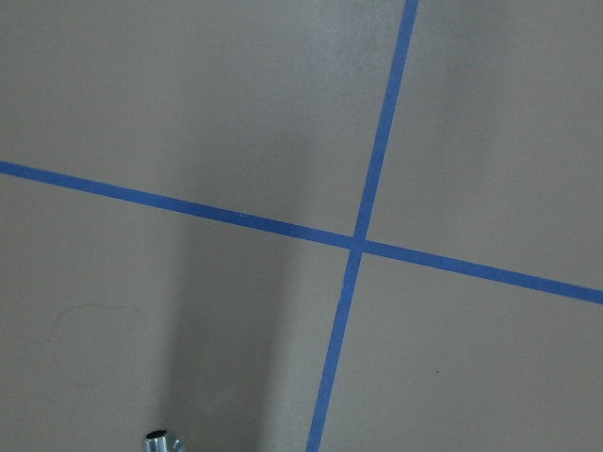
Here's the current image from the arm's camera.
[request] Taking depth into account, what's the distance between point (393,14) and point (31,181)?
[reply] 32.2 centimetres
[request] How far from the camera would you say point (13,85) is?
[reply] 35.7 centimetres
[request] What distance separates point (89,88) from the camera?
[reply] 35.4 centimetres
